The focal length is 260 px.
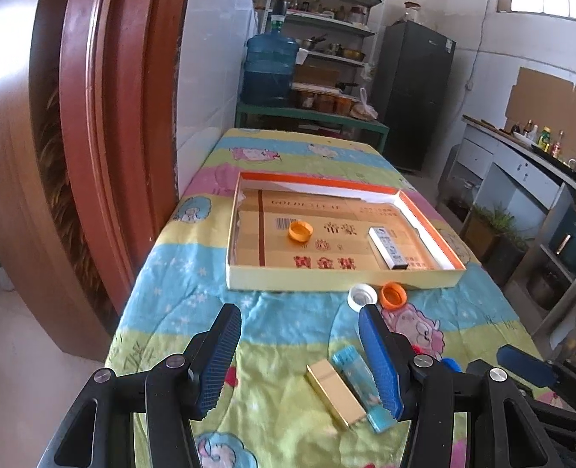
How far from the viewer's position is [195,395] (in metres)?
0.06

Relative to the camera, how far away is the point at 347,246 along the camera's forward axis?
0.35m

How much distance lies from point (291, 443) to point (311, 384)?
0.05m

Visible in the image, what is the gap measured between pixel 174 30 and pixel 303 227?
32.1cm

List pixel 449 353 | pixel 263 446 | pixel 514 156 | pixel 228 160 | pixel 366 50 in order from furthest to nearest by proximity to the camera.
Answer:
pixel 366 50, pixel 514 156, pixel 228 160, pixel 449 353, pixel 263 446

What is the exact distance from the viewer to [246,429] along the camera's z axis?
0.501 feet

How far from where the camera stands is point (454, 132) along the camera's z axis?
2049mm

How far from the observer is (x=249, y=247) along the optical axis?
0.32 meters

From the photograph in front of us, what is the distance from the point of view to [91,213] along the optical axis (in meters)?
0.30

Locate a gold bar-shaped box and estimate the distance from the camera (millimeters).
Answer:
(336, 394), 172 millimeters

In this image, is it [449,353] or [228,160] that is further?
[228,160]

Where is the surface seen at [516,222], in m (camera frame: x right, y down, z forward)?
(1.411, -0.081, 1.184)

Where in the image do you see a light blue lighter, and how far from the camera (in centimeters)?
(360, 381), 18.9 centimeters

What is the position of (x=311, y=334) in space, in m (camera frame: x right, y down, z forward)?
(0.021, 0.094, 0.233)

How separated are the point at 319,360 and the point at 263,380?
0.174 feet

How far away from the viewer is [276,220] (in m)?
0.37

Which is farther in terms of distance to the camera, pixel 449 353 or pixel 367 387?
pixel 449 353

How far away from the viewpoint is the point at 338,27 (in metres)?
1.86

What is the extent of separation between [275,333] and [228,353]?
143mm
